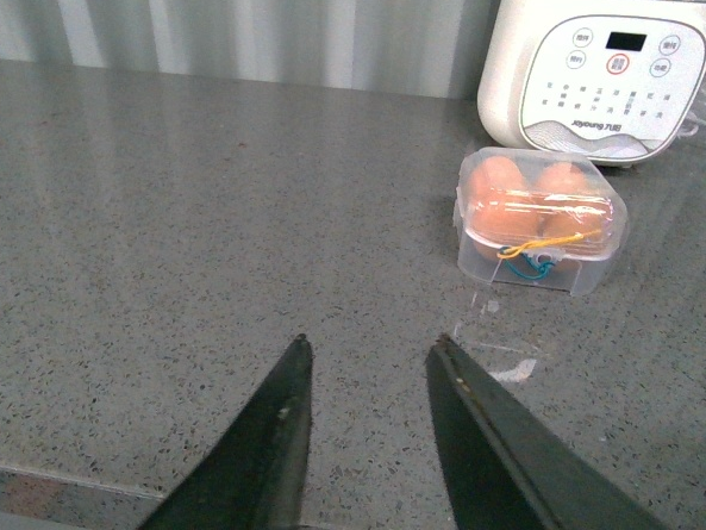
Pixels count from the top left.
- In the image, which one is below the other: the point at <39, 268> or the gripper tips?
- In the image, the gripper tips are below the point at <39, 268>.
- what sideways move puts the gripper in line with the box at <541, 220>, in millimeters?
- Best guess: 132 mm right.
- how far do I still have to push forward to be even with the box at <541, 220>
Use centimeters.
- Close to 19.9 cm.
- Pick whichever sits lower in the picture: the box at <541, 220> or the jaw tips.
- In the picture, the jaw tips appear lower than the box at <541, 220>.
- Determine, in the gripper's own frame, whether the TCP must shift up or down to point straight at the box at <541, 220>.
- The gripper should go down.
